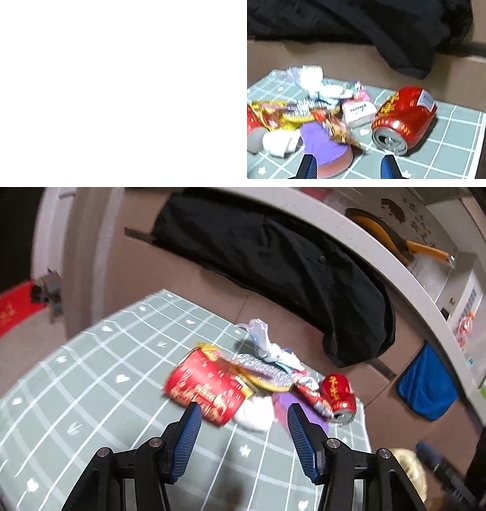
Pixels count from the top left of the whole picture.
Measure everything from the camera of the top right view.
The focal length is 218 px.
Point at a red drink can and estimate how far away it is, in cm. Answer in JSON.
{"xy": [405, 116], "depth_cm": 28.5}
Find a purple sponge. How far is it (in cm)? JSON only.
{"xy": [329, 148], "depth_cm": 28.8}
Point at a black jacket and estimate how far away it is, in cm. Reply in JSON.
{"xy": [356, 14], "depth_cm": 36.5}
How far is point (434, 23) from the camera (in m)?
0.271
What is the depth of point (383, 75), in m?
0.427
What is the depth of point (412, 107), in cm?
29.9
